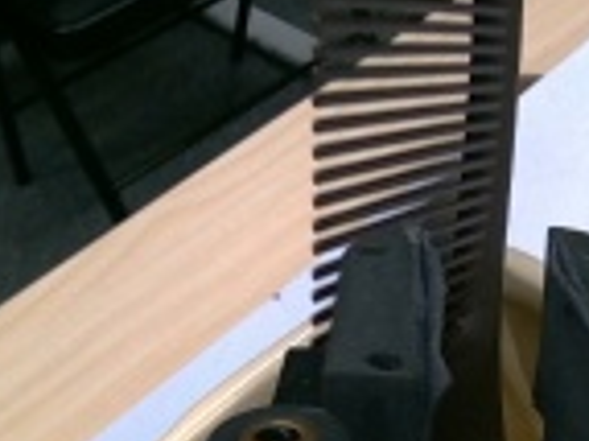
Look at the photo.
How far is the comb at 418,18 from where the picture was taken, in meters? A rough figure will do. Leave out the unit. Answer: 0.10
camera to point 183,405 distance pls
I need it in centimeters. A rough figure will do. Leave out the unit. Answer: 27
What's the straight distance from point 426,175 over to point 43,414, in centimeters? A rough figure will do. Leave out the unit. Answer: 24
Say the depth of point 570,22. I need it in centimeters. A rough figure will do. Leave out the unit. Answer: 41
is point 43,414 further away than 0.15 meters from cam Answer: Yes.
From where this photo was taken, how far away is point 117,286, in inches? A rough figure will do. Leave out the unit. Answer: 14
